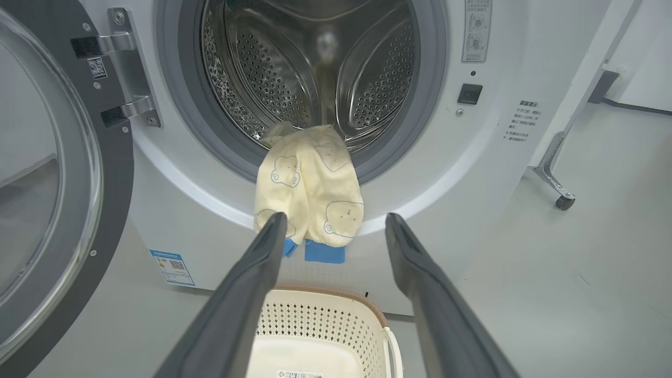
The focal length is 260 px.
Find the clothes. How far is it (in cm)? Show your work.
Pixel: (310, 195)
Edges: (257, 182), (359, 187)
Size in the image = sqrt((359 - 257)**2 + (187 - 182)**2) = 102 px
True size ~ 14.3 cm
Depth = focal length * true size / size in the image = 260 * 14.3 / 102 = 36.5 cm
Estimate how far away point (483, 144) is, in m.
0.302
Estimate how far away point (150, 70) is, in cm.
29.7
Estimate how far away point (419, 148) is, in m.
0.331
